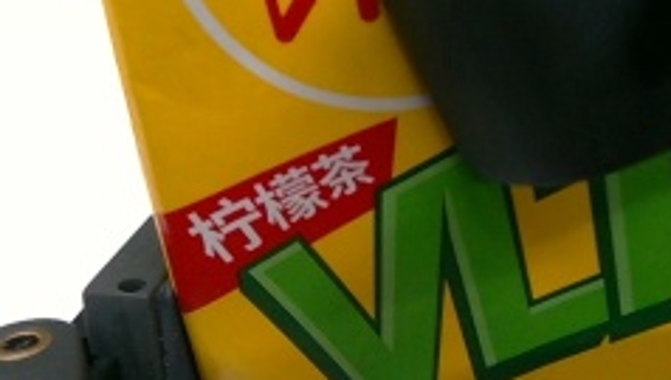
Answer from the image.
**Question:** Is the separation between the carton at (421, 237) and the camera under 2 in? Write 1 for yes and 0 for no.
**Answer:** 0

**Question:** How much distance lies between pixel (644, 77) and the carton at (421, 237), point to point?
**Answer:** 1.0 in

**Question:** camera to pixel (568, 212) distance pls
**Answer:** 2.3 in

**Question:** Has pixel (308, 119) got more than 1 in of space between it and the camera? Write 1 for yes and 0 for no.
**Answer:** 1

**Question:** How much distance separates the camera from pixel (317, 223)?
**Answer:** 2.4 in

